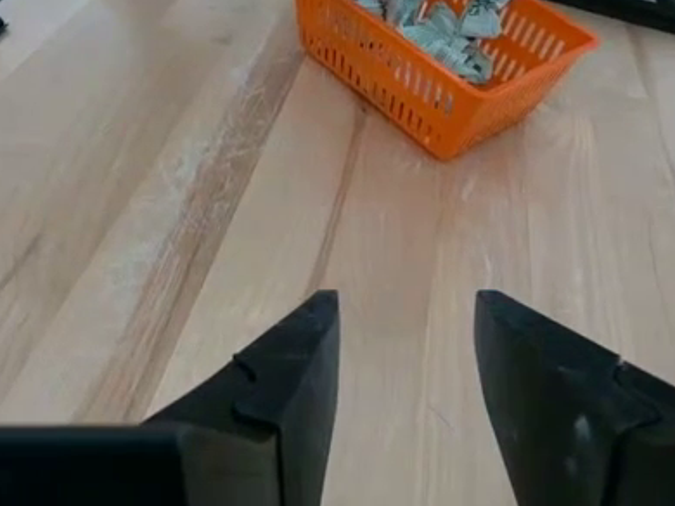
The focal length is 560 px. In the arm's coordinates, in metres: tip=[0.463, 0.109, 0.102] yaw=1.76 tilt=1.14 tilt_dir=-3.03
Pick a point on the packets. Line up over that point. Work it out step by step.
Packets: at (442, 23)
Where the gripper would land: (331, 494)
Error right in the picture ≈ 0.058 m
Error up in the picture ≈ 0.270 m
Picture right, in the arm's axes = (cos(yaw), sin(yaw)) = (cos(1.76), sin(1.76)) = (-0.188, 0.982)
Picture up, in the arm's axes = (-sin(yaw), cos(yaw)) = (-0.982, -0.188)
Move = error right × picture right + error up × picture up = 0.058 × (-0.188, 0.982) + 0.270 × (-0.982, -0.188) = (-0.276, 0.006) m
Target = tip + move = (0.463, 0.109) + (-0.276, 0.006) = (0.187, 0.115) m
Distance to move = √((-0.276)² + 0.006²) = 0.276 m
Already lined up (within 0.02 m)? 0.276 ≥ 0.02, so no
